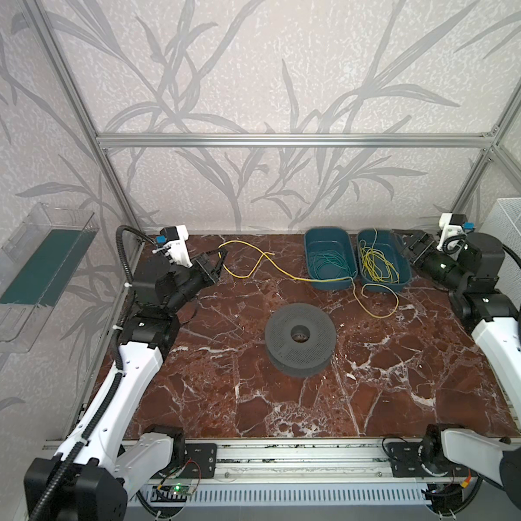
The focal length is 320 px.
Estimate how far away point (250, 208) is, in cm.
119.9
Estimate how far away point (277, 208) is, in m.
1.19
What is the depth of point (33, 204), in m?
0.75
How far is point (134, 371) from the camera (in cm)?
48.9
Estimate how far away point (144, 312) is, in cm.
58.0
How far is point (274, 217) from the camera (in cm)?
122.9
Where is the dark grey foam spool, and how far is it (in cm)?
(306, 346), 87.3 cm
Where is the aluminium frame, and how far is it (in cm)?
(129, 209), 115.7 cm
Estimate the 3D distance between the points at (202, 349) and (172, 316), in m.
0.39
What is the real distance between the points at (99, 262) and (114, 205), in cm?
21.7
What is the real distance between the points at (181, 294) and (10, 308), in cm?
35.2
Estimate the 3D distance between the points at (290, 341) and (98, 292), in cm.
62.8
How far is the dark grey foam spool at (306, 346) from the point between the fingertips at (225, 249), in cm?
35.5
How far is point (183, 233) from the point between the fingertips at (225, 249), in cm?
10.7
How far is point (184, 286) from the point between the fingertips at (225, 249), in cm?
14.4
